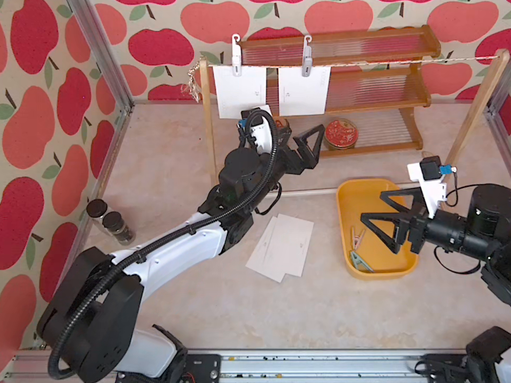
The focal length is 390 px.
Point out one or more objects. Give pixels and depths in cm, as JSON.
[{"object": "teal clothespin", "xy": [356, 260], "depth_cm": 88.7}]
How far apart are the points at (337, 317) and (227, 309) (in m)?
0.24
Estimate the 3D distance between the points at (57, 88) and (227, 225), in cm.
60.3
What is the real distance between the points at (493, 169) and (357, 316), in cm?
57.5
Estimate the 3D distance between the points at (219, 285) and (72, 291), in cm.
46.0
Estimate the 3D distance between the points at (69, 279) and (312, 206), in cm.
63.9
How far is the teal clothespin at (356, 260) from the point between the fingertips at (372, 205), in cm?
26.0
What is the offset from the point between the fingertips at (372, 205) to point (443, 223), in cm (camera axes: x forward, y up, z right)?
-8.3, -1.4, 9.4
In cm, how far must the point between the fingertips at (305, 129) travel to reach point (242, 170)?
21.7
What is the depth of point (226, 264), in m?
0.91
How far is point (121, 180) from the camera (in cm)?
107.0
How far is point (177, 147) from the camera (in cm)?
112.2
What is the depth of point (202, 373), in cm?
75.7
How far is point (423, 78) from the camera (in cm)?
106.1
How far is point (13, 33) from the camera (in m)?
0.75
